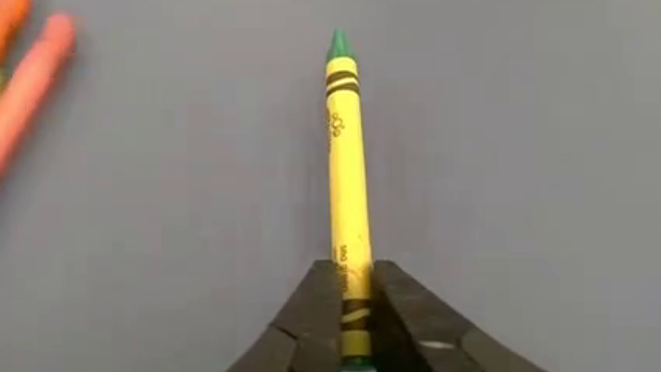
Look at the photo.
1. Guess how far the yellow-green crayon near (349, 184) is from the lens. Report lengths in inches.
4.6 inches.
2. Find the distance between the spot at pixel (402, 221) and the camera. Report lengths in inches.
5.7 inches.
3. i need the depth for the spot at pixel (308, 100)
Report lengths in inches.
6.5 inches.
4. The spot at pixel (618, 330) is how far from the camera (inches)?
5.5 inches.
